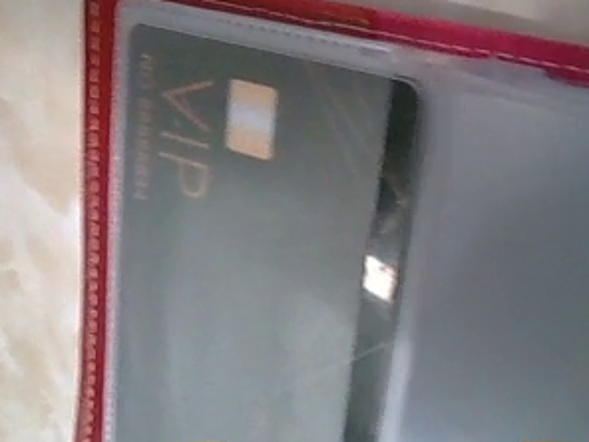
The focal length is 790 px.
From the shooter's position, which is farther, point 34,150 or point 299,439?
point 34,150

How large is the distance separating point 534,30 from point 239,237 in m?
0.06

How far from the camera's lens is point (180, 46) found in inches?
5.01

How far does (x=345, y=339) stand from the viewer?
0.402ft

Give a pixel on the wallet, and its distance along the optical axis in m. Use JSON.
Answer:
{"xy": [94, 218], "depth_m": 0.157}

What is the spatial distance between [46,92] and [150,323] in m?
0.05

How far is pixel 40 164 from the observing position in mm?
168

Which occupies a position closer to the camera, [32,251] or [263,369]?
[263,369]

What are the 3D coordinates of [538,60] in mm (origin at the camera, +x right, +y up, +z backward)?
(32, 21, -99)

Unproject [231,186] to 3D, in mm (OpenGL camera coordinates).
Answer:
(-10, 6, -127)

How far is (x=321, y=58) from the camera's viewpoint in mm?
112

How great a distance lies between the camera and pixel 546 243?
0.330 ft

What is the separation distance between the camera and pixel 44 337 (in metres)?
0.18

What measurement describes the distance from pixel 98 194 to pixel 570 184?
0.09 metres

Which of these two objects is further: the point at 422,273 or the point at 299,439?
the point at 299,439

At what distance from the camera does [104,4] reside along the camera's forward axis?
5.64 inches

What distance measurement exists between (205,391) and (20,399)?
2.83 inches

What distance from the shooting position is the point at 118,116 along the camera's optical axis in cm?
14.0
